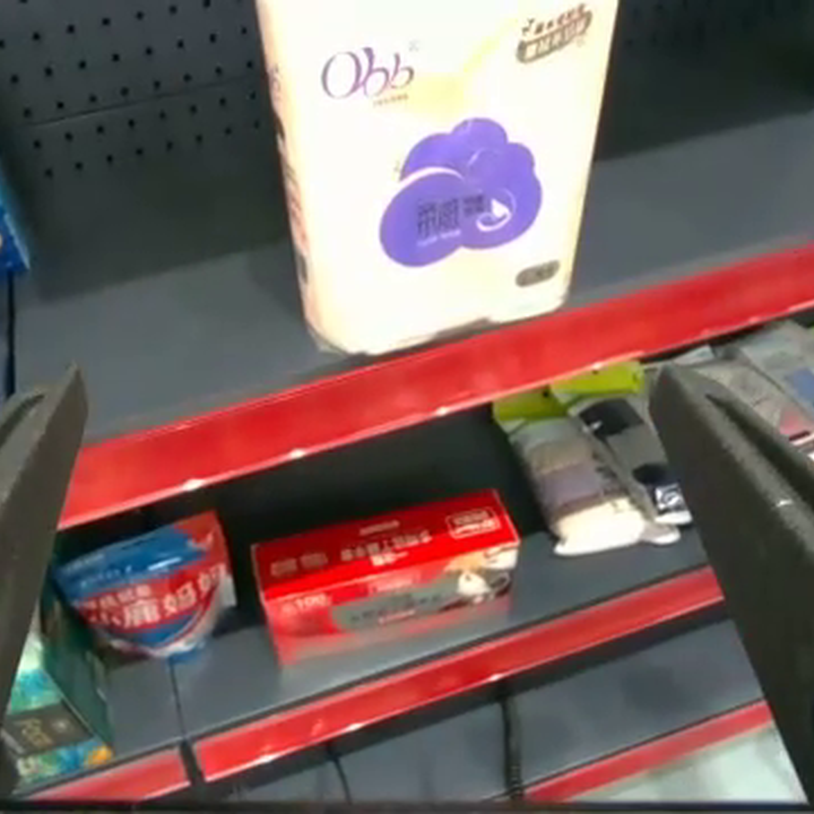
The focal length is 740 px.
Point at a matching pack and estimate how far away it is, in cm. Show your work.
Position in the image: (433, 168)
Endpoints: (283, 177), (586, 177)
Span in pixels = 586 - 283 = 303 px
Actual span ~ 15.3 cm
Depth = focal length * actual span / span in pixels = 740 * 15.3 / 303 = 37.4 cm
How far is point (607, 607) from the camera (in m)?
0.742
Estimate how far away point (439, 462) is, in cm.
87.9
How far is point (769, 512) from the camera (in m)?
0.092
